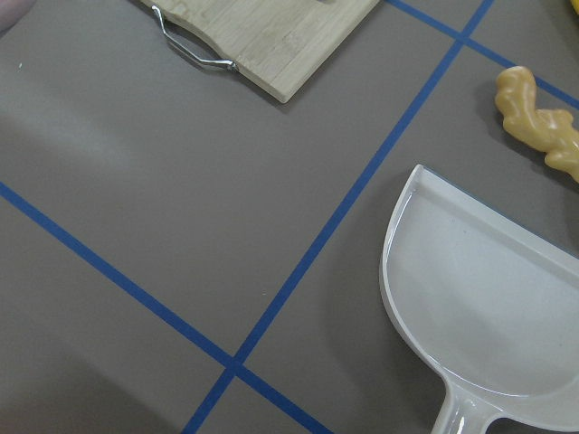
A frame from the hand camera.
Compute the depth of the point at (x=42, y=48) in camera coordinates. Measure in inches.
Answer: It's 17.1 in away.
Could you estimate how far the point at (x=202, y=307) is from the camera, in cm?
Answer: Roughly 36.7 cm.
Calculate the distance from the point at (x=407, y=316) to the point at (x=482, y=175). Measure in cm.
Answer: roughly 15.5 cm
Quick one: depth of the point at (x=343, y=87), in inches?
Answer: Close to 16.7 in.
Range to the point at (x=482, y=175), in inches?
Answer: Maybe 15.8 in.
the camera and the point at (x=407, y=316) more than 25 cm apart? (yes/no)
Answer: yes
